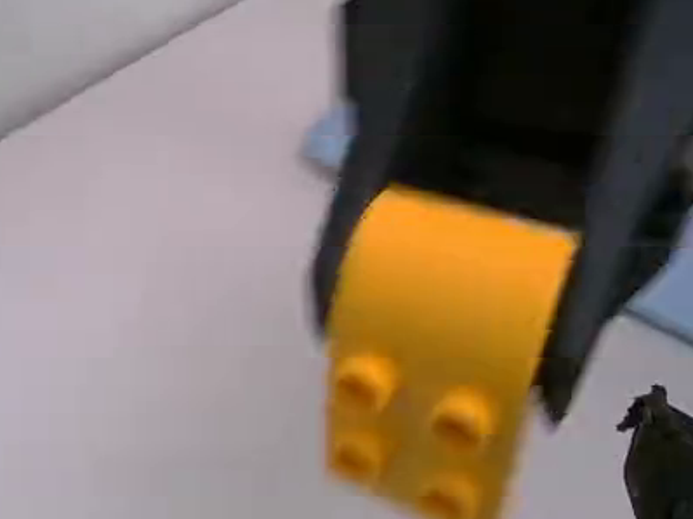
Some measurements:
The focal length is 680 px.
The gripper-frame vertical offset from the gripper line to the small yellow block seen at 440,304 comes out to 1.6 centimeters up.
The camera sees the small yellow block at a depth of 9.7 centimeters.
With the gripper as reference, the small yellow block sits to the right.
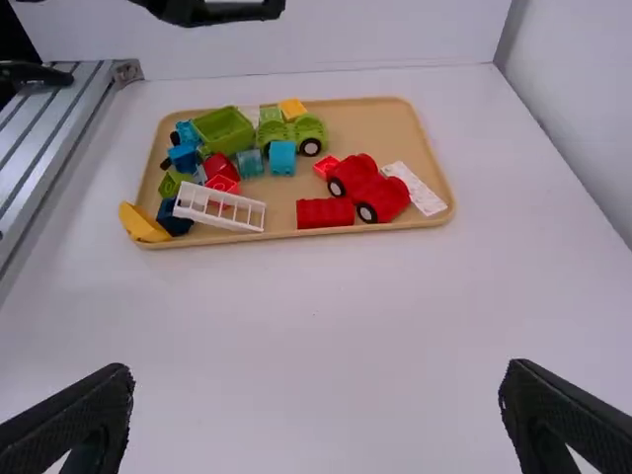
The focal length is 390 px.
The camera sees the white ladder at a depth of 44.1 centimeters.
With the gripper as reference, the white ladder sits to the left.
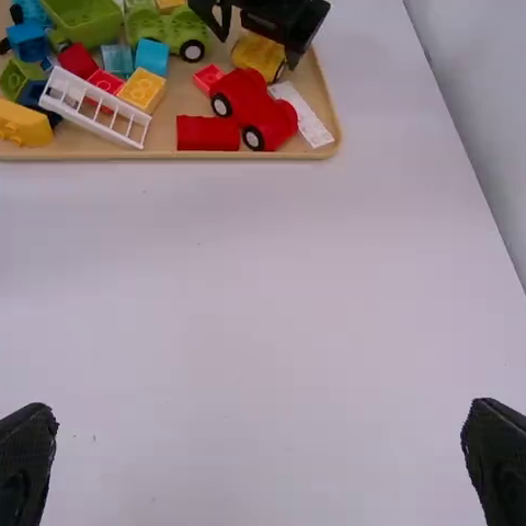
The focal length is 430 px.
The camera sees the yellow curved plastic block at a depth of 37.6 centimeters.
With the gripper as reference, the tan wooden tray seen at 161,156 sits to the left.
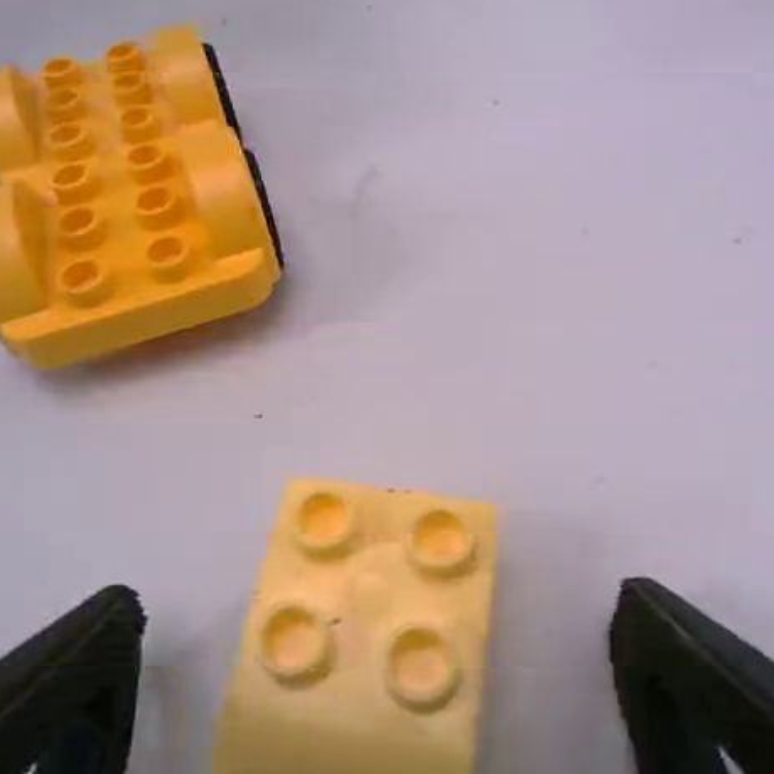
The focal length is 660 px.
The camera sees the four-studded block seen at 368,606 at a depth of 8.4 centimeters.
